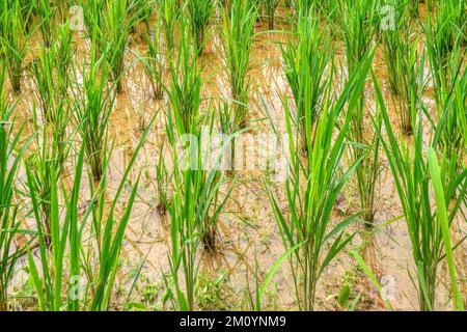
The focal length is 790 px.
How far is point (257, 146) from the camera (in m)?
2.02
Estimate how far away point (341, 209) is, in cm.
177.1
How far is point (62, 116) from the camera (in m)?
1.97
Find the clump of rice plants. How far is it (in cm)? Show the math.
Position in the image: (317, 194)
Endpoints: (298, 306), (362, 63)
Apparent size = √((362 − 298)² + (306 − 63)²) = 251 px
True size ≈ 47.0 cm
Depth = focal length × true size ÷ apparent size = 790 × 47.0 ÷ 251 = 147.9 cm
